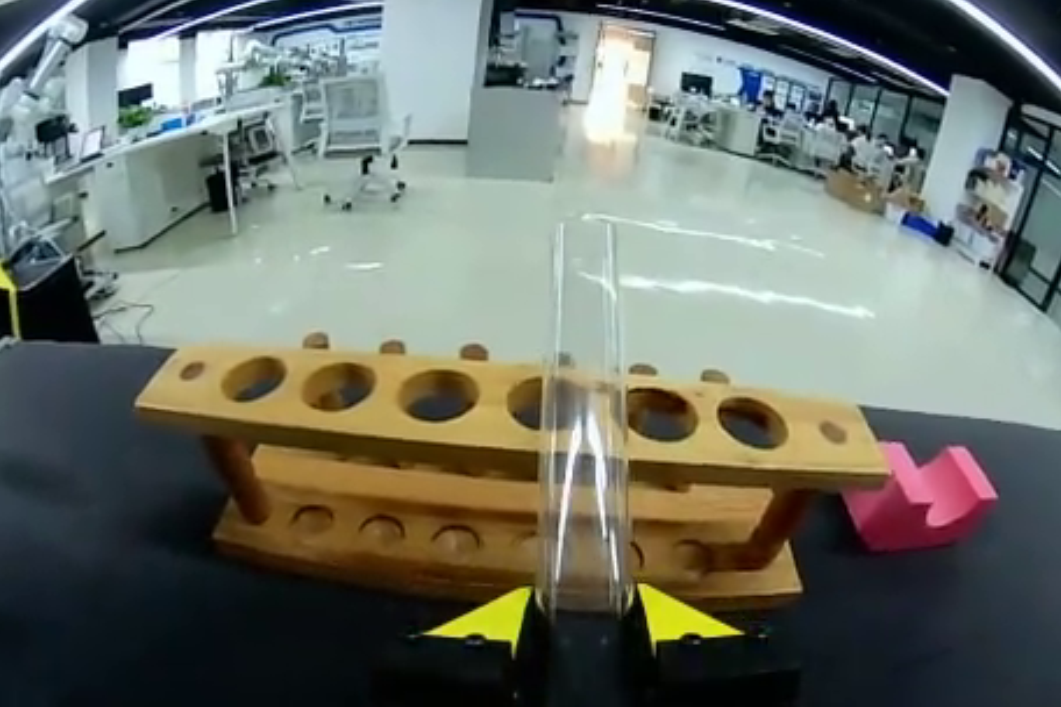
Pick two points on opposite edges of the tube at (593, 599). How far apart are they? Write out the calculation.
Physical size ≈ 2.0 cm
Opposite edges: (538, 600), (631, 599)
Size in pixels = sqrt((631 - 538)^2 + (600 - 599)^2) = 93 px
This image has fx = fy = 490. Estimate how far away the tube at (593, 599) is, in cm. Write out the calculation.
Distance from the camera = focal length * physical size / size in pixels = 490 * 2.0 / 93 = 10.5 cm
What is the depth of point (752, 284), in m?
2.61
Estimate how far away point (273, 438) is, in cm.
11.3
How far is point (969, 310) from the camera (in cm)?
332.2
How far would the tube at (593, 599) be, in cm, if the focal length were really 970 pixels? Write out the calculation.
Distance from the camera = focal length * physical size / size in pixels = 970 * 2.0 / 93 = 20.9 cm
